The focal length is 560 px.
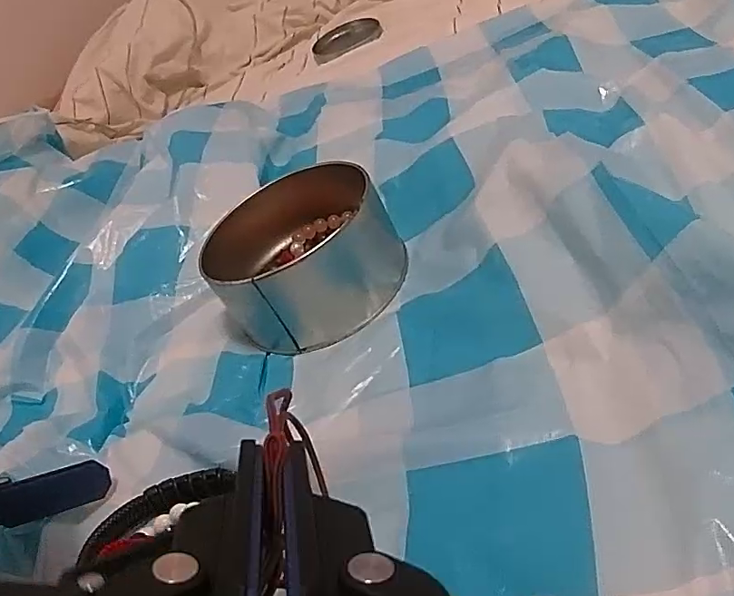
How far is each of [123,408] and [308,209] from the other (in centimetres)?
16.1

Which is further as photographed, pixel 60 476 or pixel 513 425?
pixel 60 476

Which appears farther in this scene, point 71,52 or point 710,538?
point 71,52

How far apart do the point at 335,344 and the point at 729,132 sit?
22.8cm

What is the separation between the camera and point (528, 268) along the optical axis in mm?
230

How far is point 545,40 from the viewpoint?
0.391m

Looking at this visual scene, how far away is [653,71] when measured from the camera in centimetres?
31.4

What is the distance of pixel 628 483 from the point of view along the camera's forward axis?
0.144 metres

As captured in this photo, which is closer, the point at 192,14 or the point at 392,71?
the point at 392,71

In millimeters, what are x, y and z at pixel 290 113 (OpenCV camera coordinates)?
(-70, -180, 524)

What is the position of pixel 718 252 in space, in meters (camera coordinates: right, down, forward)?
(0.123, -0.017, 0.167)

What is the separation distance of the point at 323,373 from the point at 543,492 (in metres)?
0.127

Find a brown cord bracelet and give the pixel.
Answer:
(286, 426)

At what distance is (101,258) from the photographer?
395 millimetres

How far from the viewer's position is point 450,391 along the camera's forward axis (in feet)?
0.697

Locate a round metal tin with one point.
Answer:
(303, 268)

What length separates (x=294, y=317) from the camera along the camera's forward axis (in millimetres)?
263

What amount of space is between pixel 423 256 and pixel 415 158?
88mm

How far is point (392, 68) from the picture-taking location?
0.538 meters
